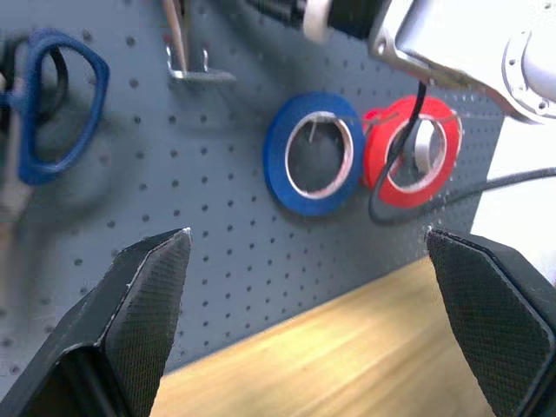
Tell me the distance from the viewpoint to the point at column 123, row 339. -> Approximately 0.063 metres
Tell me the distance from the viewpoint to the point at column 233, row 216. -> Approximately 0.322 metres
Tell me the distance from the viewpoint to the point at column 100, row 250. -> Approximately 0.260 metres
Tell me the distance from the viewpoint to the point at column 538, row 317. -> Approximately 0.061 metres
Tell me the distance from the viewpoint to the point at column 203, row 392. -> Approximately 0.313 metres
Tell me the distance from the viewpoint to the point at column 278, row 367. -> Approximately 0.345 metres
